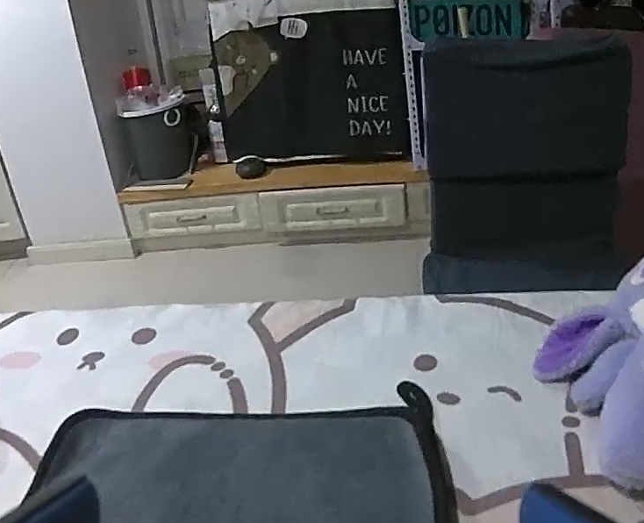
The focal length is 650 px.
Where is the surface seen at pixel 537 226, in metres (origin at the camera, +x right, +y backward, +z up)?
(0.417, -1.222, 0.073)

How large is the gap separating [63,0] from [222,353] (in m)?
1.782

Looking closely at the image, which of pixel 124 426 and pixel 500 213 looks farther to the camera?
pixel 500 213

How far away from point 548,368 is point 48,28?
200.5cm

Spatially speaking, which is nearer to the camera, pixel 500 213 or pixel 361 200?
pixel 500 213

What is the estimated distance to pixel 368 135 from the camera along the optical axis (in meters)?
2.136

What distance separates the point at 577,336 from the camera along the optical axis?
501 millimetres

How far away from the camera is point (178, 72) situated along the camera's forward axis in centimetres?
245.5

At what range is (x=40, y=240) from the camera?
2.393 meters

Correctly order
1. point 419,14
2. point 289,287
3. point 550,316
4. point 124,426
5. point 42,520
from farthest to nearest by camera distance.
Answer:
1. point 289,287
2. point 419,14
3. point 550,316
4. point 124,426
5. point 42,520

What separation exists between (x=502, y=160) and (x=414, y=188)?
3.182ft

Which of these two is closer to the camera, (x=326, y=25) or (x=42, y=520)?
(x=42, y=520)

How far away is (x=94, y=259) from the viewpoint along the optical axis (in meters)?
2.388

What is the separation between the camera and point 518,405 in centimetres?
47.0

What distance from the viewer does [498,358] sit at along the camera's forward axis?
52.0cm

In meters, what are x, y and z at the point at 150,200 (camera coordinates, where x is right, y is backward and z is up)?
(-0.603, -2.253, 0.222)

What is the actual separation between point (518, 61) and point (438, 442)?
2.680ft

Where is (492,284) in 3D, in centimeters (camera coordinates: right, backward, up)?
(31.1, -116.6, -3.9)

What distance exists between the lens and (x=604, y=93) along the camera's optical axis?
107.9 centimetres

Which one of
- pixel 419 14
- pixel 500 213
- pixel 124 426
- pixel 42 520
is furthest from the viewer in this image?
pixel 419 14

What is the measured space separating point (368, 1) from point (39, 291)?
4.982ft

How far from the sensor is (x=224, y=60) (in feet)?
6.815

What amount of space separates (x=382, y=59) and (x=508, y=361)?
5.412ft
